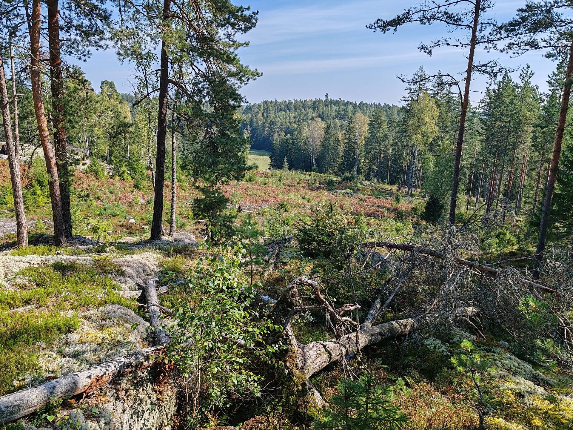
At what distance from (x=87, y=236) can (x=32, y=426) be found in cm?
1427

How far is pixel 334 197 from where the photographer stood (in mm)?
32906

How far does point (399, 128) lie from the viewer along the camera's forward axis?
4256 cm

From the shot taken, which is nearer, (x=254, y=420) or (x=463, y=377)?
(x=254, y=420)

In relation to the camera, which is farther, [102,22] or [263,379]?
[102,22]

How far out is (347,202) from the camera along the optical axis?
1207 inches

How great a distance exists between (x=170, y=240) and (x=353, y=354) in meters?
9.93

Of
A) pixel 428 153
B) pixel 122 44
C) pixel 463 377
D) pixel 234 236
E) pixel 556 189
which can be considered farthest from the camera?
pixel 428 153

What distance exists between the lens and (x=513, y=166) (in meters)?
34.3

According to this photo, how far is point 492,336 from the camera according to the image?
6.68 meters

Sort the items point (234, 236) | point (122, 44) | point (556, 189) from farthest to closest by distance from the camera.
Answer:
point (556, 189) → point (122, 44) → point (234, 236)

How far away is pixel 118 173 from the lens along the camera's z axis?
100 feet

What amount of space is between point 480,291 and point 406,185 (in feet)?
176

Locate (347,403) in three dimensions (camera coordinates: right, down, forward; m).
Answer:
(0.54, 1.69, 2.65)

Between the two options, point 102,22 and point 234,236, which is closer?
point 234,236

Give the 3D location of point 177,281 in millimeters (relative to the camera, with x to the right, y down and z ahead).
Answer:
(-2842, 1717, 7695)

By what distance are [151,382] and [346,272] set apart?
15.8 feet

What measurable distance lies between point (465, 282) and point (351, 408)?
3952mm

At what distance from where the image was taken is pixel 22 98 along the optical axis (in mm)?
11914

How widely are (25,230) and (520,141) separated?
132 feet

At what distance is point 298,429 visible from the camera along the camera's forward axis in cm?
395

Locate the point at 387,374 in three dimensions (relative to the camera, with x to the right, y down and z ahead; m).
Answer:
(1.89, 2.97, 5.52)

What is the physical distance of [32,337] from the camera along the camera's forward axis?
4488 millimetres
